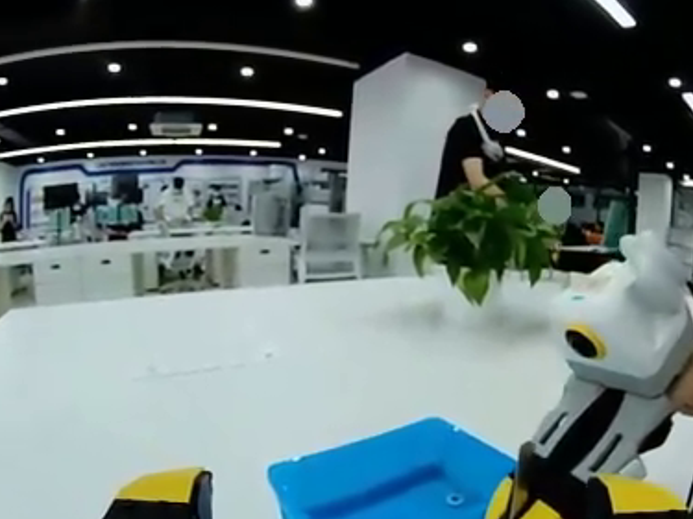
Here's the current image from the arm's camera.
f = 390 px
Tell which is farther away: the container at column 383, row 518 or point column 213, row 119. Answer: point column 213, row 119
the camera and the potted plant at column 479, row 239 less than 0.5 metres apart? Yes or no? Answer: no
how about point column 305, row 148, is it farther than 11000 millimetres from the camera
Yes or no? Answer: no
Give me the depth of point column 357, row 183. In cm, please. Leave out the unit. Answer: 377.4
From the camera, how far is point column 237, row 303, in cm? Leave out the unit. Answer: 97.2
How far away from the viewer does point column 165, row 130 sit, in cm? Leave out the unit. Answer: 491.0
